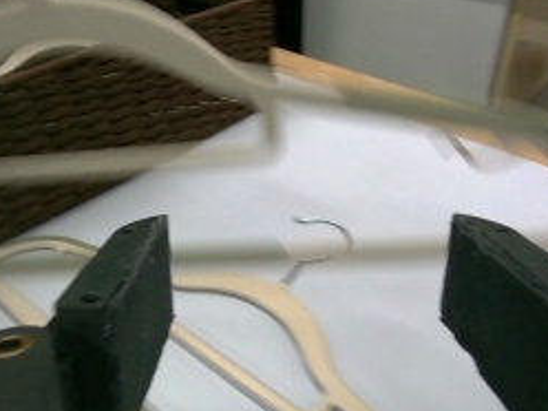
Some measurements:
distance from camera to the spot at (255,317) ... 0.314 m.
the spot at (356,1) observed depth ... 1.576 m.
camera range to the spot at (224,146) ... 0.480 m.
the spot at (454,164) depth from viewpoint ... 0.432 m.
d_depth(the spot at (471,3), the spot at (290,67)) ... 0.741 m.
the spot at (162,383) depth from viewpoint ... 0.280 m.
distance the spot at (356,1) to the spot at (454,164) ... 1.309 m.
